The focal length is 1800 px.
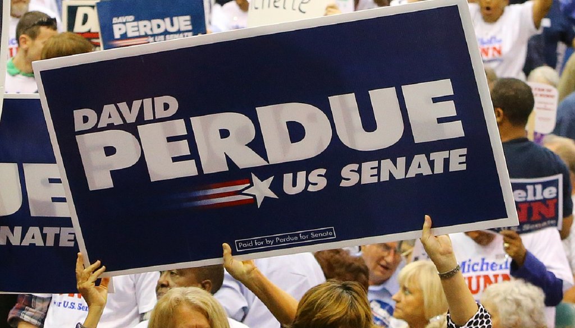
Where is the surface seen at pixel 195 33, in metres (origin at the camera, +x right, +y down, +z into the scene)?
(-0.52, -0.73, 10.09)

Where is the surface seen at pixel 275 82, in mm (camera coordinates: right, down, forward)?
(-36, -242, 5359)

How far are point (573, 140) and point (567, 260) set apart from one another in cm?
245

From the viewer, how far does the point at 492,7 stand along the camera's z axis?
14547 millimetres

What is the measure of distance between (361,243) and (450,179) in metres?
0.34

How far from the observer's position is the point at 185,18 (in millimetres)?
10109

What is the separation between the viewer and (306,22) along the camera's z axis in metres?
5.19

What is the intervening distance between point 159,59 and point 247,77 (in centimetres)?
27

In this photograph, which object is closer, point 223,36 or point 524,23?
point 223,36

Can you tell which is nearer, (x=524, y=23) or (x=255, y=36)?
(x=255, y=36)

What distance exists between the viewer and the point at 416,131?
17.2 feet

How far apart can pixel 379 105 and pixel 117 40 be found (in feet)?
16.2

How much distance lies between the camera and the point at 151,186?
18.3 ft

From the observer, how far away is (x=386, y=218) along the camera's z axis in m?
5.36

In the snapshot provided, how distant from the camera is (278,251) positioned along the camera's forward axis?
5.47 meters

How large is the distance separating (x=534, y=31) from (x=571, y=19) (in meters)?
0.57

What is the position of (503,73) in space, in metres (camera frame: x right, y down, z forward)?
(1.73, -0.72, 14.41)

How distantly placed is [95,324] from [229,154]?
659 millimetres

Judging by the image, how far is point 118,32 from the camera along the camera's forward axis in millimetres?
9992

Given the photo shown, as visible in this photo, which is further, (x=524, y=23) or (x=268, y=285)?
(x=524, y=23)

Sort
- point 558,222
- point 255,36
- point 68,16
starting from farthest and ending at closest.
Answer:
point 68,16, point 558,222, point 255,36

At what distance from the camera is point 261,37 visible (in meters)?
5.27

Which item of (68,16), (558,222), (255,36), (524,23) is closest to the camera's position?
(255,36)
